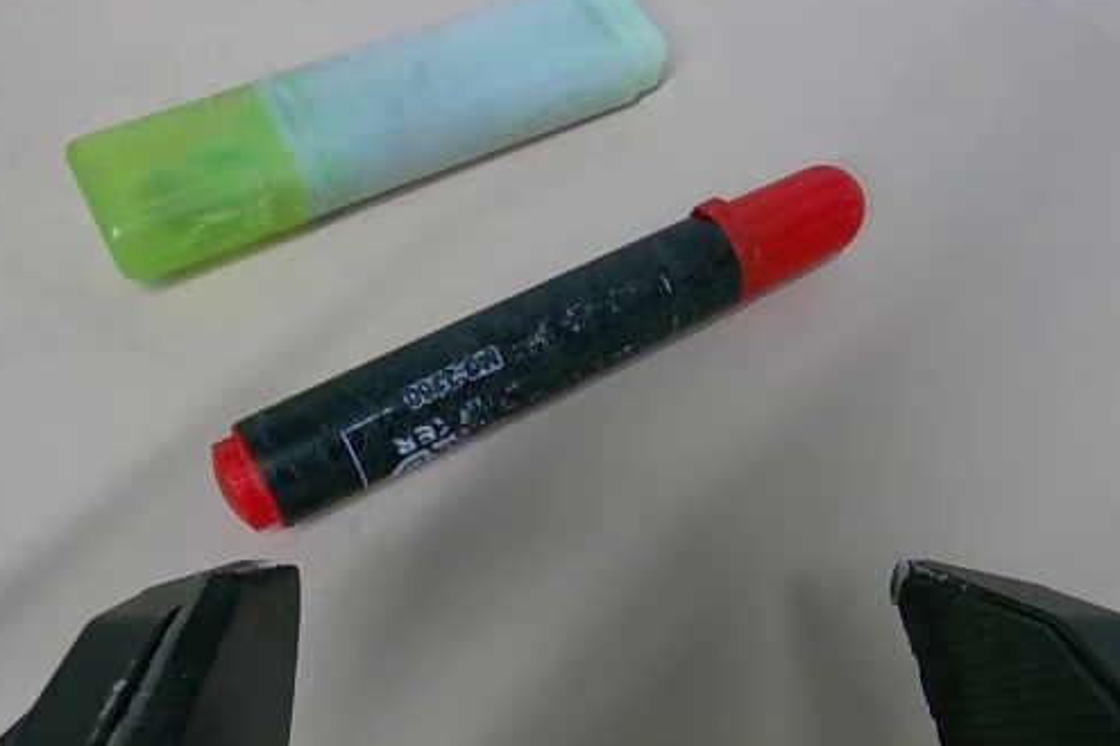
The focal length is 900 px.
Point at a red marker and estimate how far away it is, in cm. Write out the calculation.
Location: (536, 348)
Endpoints: (519, 293), (566, 394)
Size in the image = sqrt((566 - 519)^2 + (394 - 293)^2) = 111 px
Physical size ≈ 1.8 cm
Distance = focal length * physical size / size in the image = 900 * 1.8 / 111 = 14.6 cm
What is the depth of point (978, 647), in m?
0.086
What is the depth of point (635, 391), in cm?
15.3
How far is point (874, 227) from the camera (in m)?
0.169
